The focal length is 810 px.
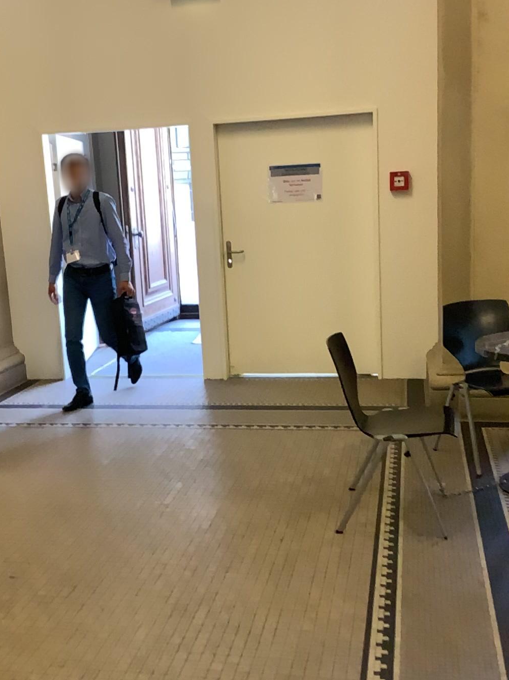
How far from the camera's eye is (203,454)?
467 cm

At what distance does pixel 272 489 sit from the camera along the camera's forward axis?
411 cm

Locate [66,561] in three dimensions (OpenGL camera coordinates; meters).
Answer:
(-0.79, -0.93, -3.42)

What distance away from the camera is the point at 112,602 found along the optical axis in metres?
3.07

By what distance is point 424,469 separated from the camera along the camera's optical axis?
12.7ft

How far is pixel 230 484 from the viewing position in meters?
4.20

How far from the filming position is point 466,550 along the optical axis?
334cm

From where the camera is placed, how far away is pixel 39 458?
4680mm

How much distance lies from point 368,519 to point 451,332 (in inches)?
39.9

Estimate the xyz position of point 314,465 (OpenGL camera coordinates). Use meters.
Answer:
(0.32, -0.68, -4.42)

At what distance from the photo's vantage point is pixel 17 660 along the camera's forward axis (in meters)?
2.72

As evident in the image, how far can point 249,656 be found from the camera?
8.82 ft

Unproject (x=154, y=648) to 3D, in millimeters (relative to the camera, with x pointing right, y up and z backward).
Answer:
(-337, -1039, -2755)
